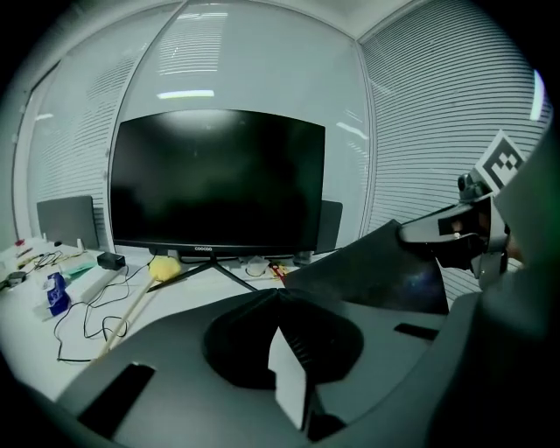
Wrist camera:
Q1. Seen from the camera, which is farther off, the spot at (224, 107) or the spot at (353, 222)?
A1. the spot at (353, 222)

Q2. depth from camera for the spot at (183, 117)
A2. roughly 0.224 metres

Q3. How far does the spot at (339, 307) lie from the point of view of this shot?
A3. roughly 0.062 metres

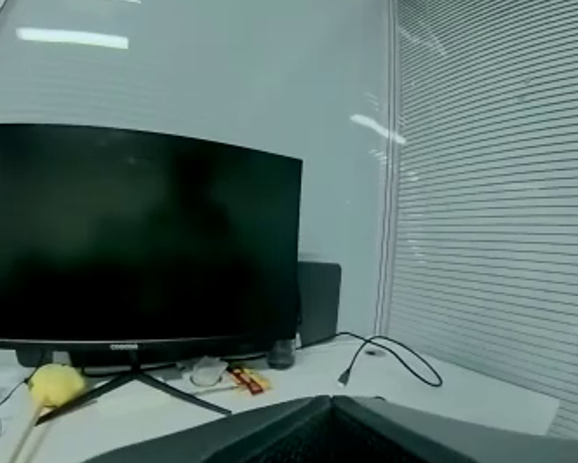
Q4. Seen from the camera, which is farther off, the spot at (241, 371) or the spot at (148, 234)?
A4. the spot at (241, 371)

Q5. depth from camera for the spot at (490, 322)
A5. roughly 0.540 metres

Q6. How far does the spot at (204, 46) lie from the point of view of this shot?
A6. roughly 0.634 metres

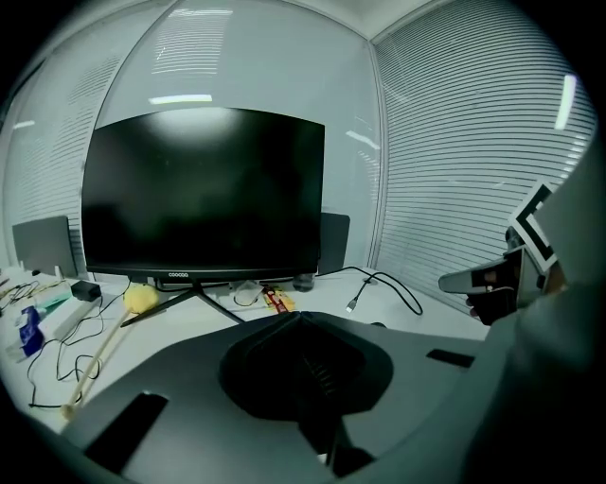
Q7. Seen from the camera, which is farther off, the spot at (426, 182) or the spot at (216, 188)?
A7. the spot at (426, 182)

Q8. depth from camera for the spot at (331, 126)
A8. roughly 0.487 metres

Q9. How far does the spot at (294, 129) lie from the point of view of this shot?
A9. roughly 0.260 metres

